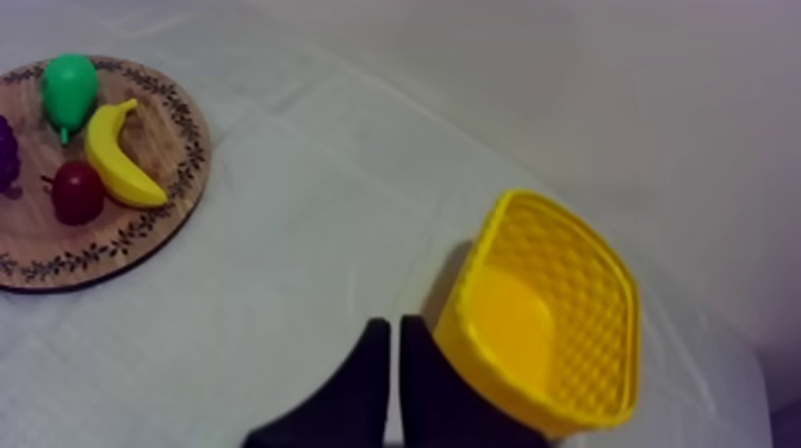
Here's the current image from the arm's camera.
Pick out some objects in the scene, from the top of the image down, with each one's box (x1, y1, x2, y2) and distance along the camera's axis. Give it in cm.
1. green toy pear: [41, 54, 99, 145], 33.4 cm
2. round wooden board: [0, 57, 210, 292], 40.1 cm
3. yellow toy banana: [86, 99, 168, 207], 32.1 cm
4. red toy cherry: [51, 162, 105, 225], 29.4 cm
5. yellow plastic basket: [434, 191, 639, 438], 48.0 cm

